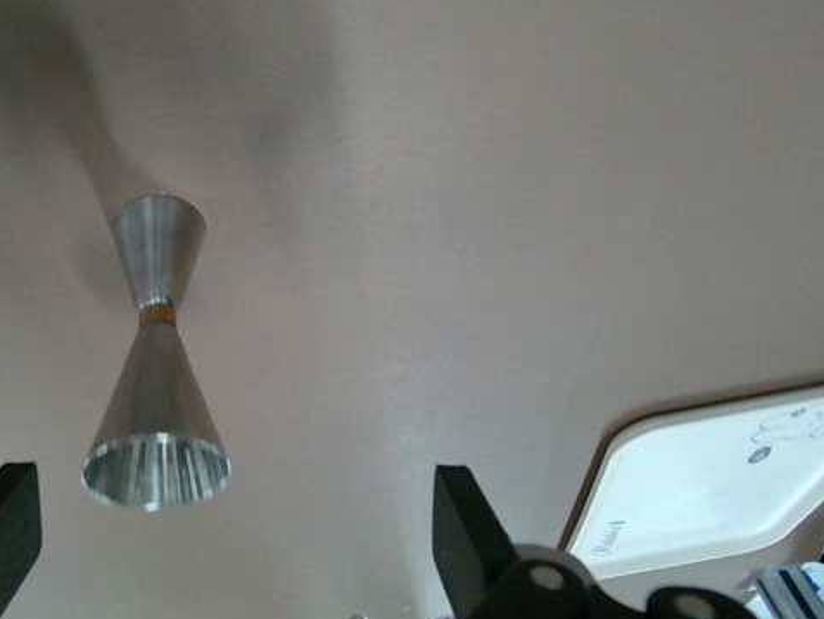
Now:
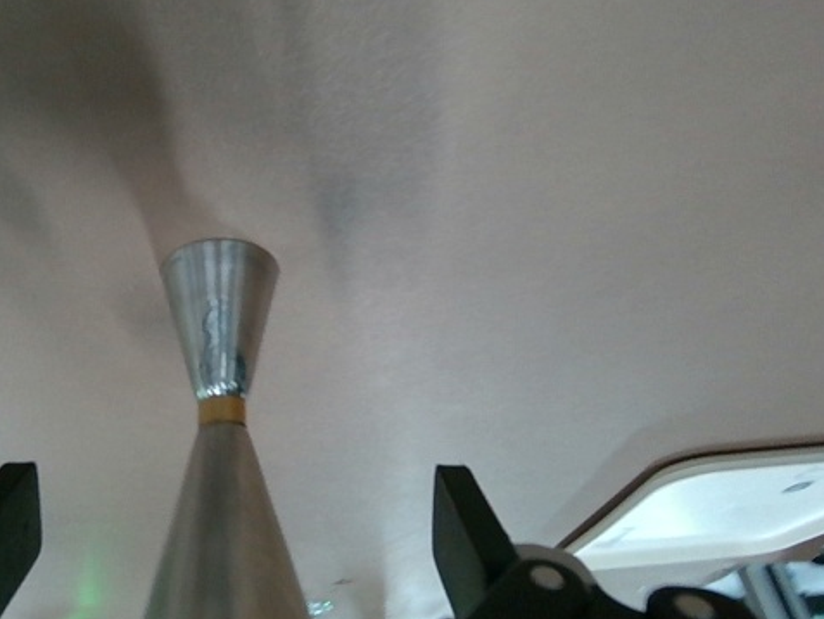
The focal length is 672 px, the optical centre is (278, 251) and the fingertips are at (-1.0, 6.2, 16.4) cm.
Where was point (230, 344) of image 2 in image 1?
[164, 270]
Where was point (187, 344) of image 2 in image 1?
[130, 275]
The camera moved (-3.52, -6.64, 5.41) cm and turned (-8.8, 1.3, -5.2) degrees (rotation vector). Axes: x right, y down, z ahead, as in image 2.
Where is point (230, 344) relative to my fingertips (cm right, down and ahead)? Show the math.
In image 1: (164, 270)
Lens distortion: small
Corrected for the turn = (164, 270) rotated by (8.8, -1.3, 5.2) degrees = (151, 155)
Disparity in y = 155 - 344 = -189 px
Pixels from centre = 155 - 251 = -96 px
Depth = (focal length × move down - pixels from centre × move ahead) / disparity = (672 × (-6.64) - (-96) × 5.41) / (-189) = (-4462.08 - (-519.36)) / (-189) = -3942.72 / (-189) = 20.9 cm
Right of the camera = (x - centre x) × depth / focal length = (230 - 278) × 20.9 / 672 = -1.5 cm
Down from the camera = (y - centre y) × depth / focal length = (344 - 251) × 20.9 / 672 = 2.9 cm
From the fingertips = (right, down, depth) - fingertips = (-1.5, 2.9, 20.9) - (-1.0, 6.2, 16.4) = (-0.5, -3.3, 4.5) cm
Between the fingers? no
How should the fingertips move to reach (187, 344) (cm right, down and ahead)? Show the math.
In image 1: (130, 275)
Lens distortion: small
Corrected for the turn = (130, 275) rotated by (8.8, -1.3, 5.2) degrees = (116, 157)
Disparity in y = 157 - 344 = -187 px
Pixels from centre = 157 - 251 = -94 px
Depth = (focal length × move down - pixels from centre × move ahead) / disparity = (672 × (-6.64) - (-94) × 5.41) / (-187) = (-4462.08 - (-508.54)) / (-187) = -3953.54 / (-187) = 21.1 cm
Right of the camera = (x - centre x) × depth / focal length = (187 - 278) × 21.1 / 672 = -2.9 cm
Down from the camera = (y - centre y) × depth / focal length = (344 - 251) × 21.1 / 672 = 2.9 cm
From the fingertips = (right, down, depth) - fingertips = (-2.9, 2.9, 21.1) - (-1.0, 6.2, 16.4) = (-1.9, -3.3, 4.7) cm
Between the fingers? no
